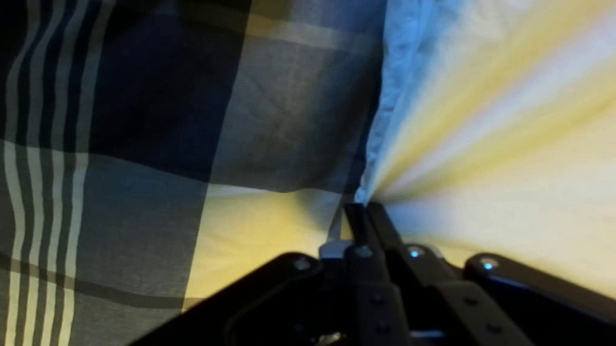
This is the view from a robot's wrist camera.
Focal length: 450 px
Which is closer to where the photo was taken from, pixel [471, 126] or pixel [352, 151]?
Pixel [471, 126], it seems.
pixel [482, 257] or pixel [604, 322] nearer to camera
Pixel [604, 322], it seems.
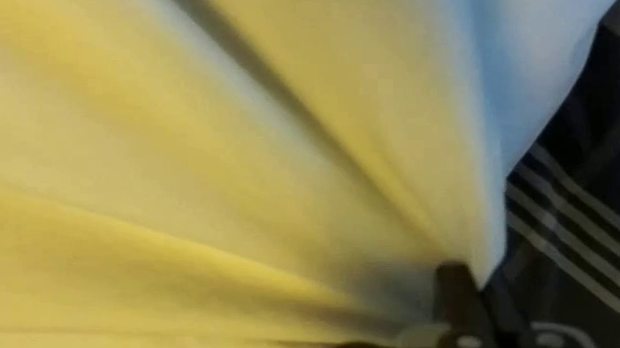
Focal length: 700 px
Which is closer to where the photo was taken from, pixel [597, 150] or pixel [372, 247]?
Pixel [372, 247], it seems.
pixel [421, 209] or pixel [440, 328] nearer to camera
Pixel [440, 328], it seems.
